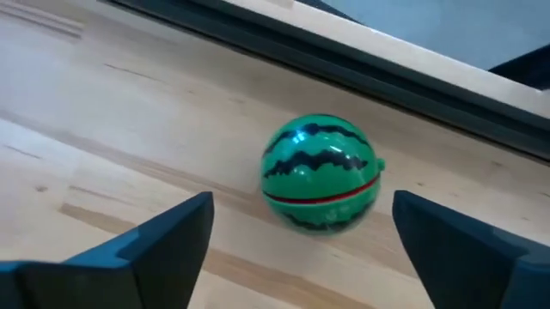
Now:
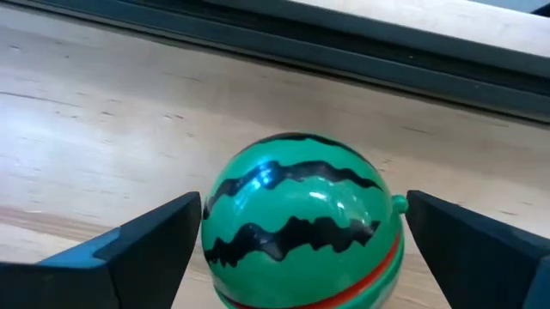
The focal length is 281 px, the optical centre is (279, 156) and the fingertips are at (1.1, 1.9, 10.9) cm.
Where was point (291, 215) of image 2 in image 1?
[323, 148]
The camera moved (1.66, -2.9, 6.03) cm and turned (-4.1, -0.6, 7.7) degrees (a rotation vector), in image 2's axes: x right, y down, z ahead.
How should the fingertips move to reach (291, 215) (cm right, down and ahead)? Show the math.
Match in image 1: (323, 148)
Lens distortion: small
With the camera's turn undone = (323, 148) rotated by (4.1, 0.6, -7.7) degrees = (323, 122)
Shift in y = 122 - 215 = -93 px
Pixels from centre = 122 - 156 = -34 px
Depth = (focal length * move down - pixels from centre * move ahead) / shift = (281 * (-2.9) - (-34) * 6.03) / (-93) = (-814.9 - (-205.02)) / (-93) = -609.88 / (-93) = 6.6 cm
Right of the camera = (x - centre x) * depth / focal length = (291 - 279) * 6.6 / 281 = 0.3 cm
Down from the camera = (y - centre y) * depth / focal length = (215 - 156) * 6.6 / 281 = 1.4 cm
From the fingertips = (right, down, depth) - fingertips = (0.3, 1.4, 6.6) - (1.1, 1.9, 10.9) = (-0.8, -0.5, -4.3) cm
Between the fingers? no
